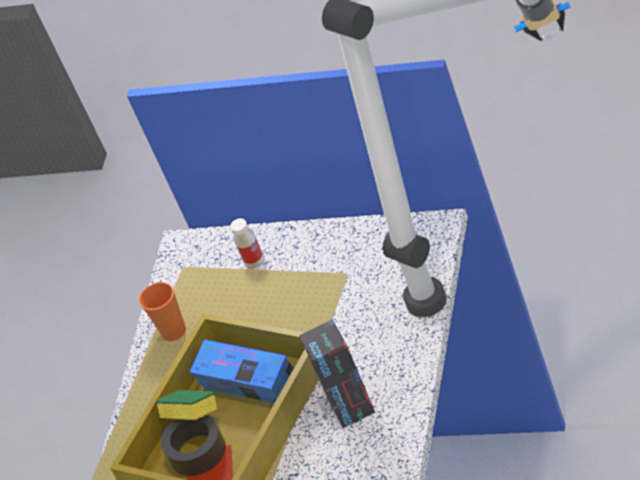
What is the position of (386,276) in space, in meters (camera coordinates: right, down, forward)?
(0.129, 0.071, 4.405)

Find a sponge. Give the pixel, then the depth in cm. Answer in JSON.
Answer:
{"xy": [186, 405], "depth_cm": 417.9}

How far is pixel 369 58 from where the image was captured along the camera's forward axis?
3917mm

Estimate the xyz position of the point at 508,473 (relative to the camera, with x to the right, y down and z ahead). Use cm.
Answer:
(42.5, 52.7, 511.6)

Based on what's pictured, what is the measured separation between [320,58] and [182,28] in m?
0.488

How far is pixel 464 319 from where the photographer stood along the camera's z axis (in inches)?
193.39

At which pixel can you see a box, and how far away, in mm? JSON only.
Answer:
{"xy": [337, 373], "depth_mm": 4076}

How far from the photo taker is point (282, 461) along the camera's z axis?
13.652 ft

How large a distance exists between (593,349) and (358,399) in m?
1.286

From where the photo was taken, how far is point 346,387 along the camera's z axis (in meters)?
4.107

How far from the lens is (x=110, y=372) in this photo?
568.3cm

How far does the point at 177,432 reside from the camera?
422.3cm

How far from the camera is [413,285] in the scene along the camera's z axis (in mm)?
4260

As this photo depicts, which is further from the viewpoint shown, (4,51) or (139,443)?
(4,51)

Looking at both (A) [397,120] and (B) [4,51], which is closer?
(A) [397,120]

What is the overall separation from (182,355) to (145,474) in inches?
10.98

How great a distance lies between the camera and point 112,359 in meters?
5.712

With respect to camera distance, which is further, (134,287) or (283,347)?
(134,287)

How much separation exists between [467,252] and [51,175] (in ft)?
6.080
